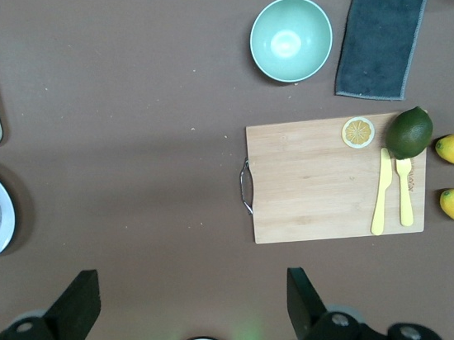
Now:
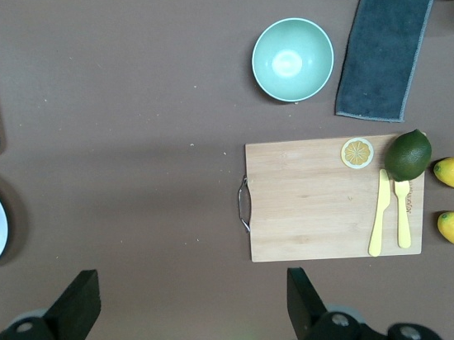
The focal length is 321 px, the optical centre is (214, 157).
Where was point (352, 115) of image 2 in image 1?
[352, 94]
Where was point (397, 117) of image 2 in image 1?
[398, 95]
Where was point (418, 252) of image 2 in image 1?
[421, 229]
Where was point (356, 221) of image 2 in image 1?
[358, 201]
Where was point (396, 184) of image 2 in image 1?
[398, 162]
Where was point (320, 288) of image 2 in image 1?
[324, 268]
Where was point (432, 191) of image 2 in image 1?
[433, 168]
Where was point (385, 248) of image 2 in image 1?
[387, 227]
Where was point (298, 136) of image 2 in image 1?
[298, 117]
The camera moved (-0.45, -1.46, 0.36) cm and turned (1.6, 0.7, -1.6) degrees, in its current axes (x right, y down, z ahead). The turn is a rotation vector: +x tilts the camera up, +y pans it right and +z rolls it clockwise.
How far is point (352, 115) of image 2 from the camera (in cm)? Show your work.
In image 1: (352, 94)
Lens distortion: small
Without the rotation = (352, 94) rotated by (-1.6, -0.7, 1.6) degrees = (348, 107)
Disparity in y = 107 - 115 = -8 px, too small to triangulate
Estimated depth ≈ 58.3 cm
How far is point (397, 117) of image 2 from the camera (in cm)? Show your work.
In image 1: (398, 95)
Lens distortion: small
Without the rotation = (398, 95) rotated by (-1.6, -0.7, 1.6) degrees = (393, 110)
Disparity in y = 110 - 117 = -7 px, too small to triangulate
Estimated depth ≈ 58.1 cm
